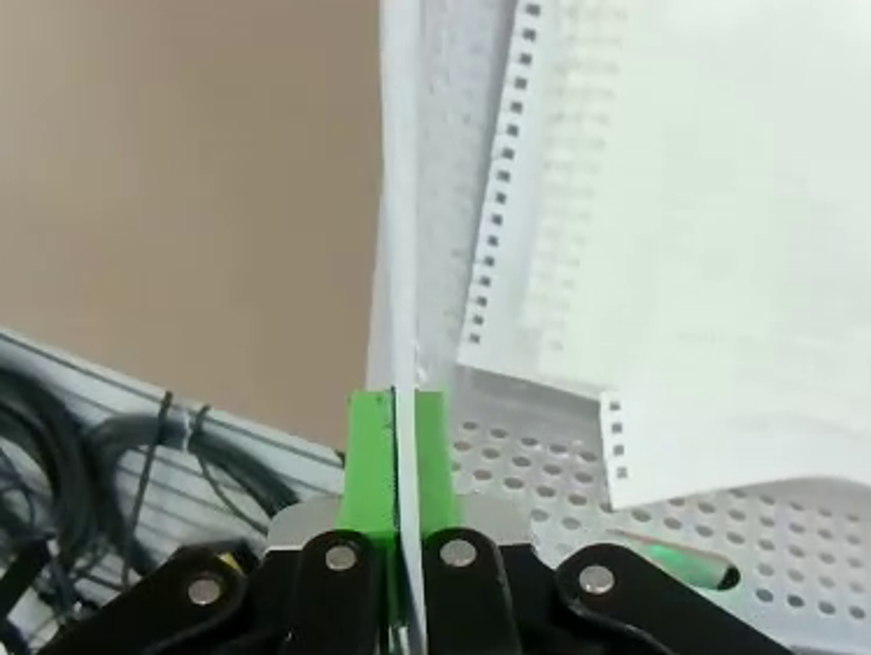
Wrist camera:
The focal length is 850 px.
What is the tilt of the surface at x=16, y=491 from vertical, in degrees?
82°.
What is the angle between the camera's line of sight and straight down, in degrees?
35°.
